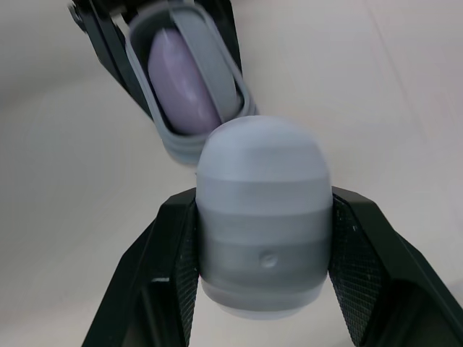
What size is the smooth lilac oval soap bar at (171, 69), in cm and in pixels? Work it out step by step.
True size ≈ 4.1 cm
Endpoints: (156, 35), (200, 133)
Size in pixels = sqrt((200 - 156)^2 + (133 - 35)^2) = 107 px
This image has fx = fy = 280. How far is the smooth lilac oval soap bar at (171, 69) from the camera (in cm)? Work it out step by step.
Depth = focal length * true size / size in pixels = 280 * 4.1 / 107 = 10.7 cm
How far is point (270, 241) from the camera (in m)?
0.074
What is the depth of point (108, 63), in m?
0.117
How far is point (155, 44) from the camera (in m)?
0.109
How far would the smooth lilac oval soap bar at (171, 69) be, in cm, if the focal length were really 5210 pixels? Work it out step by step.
Depth = focal length * true size / size in pixels = 5210 * 4.1 / 107 = 199.6 cm
